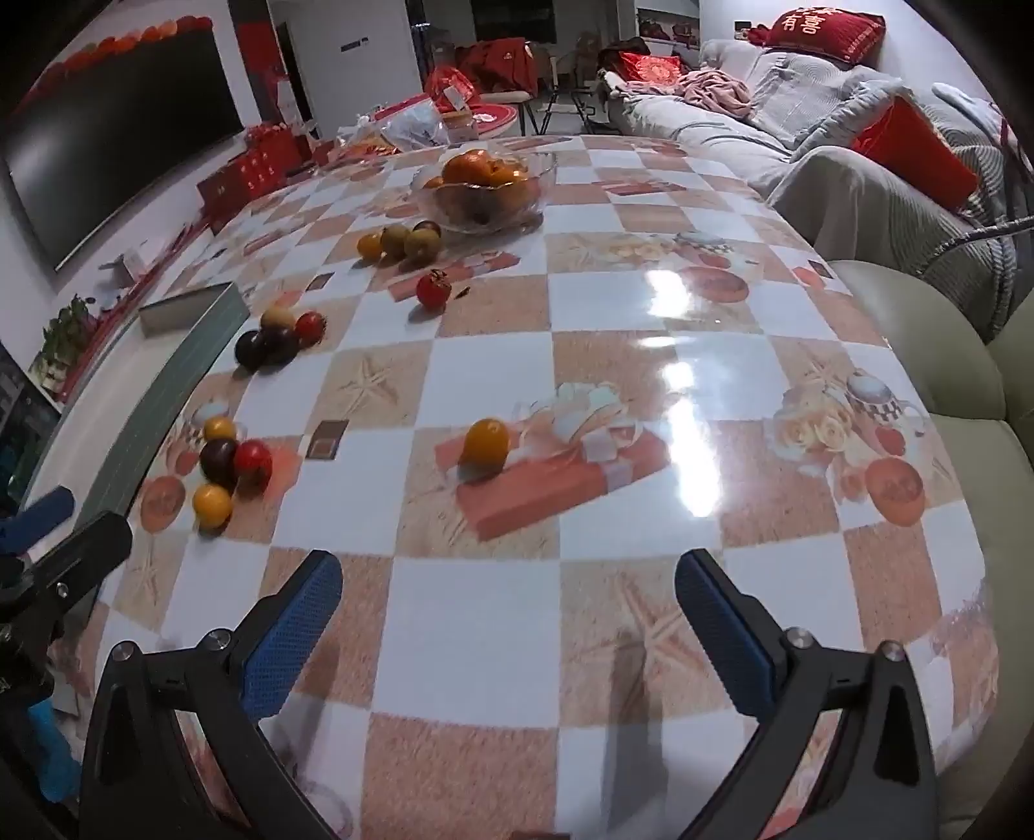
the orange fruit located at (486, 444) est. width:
0.019m
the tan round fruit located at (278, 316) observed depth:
0.233m
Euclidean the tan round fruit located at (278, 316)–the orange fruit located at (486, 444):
0.189m
